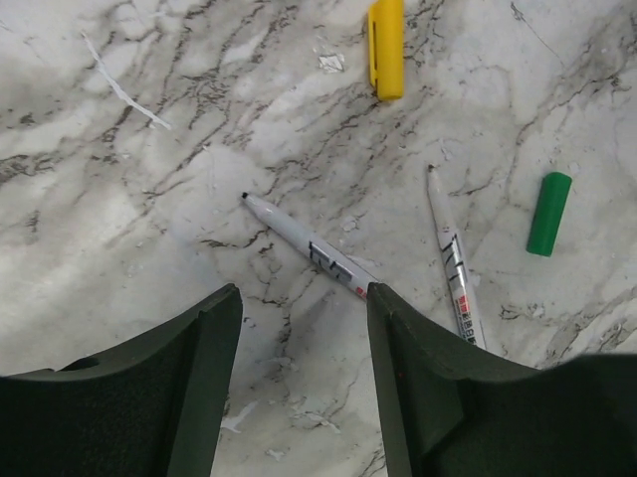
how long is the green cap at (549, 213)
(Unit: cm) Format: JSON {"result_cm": 4.2}
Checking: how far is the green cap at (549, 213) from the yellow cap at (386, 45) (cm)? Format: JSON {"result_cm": 11.5}
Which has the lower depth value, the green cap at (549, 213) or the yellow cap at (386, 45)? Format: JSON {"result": "yellow cap"}
